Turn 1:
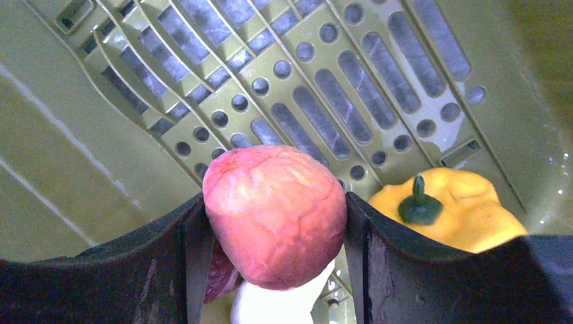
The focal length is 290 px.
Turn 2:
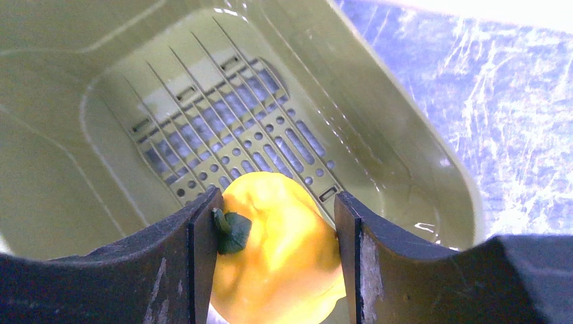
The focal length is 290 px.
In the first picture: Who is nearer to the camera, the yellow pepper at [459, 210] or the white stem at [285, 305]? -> The yellow pepper.
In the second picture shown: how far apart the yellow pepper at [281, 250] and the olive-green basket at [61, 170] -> 26.1 cm.
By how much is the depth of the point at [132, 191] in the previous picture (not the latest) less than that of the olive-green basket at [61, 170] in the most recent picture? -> 7.9 cm.
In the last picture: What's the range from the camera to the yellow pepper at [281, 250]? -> 12.1 cm.
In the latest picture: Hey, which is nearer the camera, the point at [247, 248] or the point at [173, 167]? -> The point at [247, 248].
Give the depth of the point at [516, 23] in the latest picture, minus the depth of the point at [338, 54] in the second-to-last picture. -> 22.8 cm.
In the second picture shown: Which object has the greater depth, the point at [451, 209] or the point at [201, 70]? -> The point at [201, 70].
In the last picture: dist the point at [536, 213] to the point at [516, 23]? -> 25.5 cm.
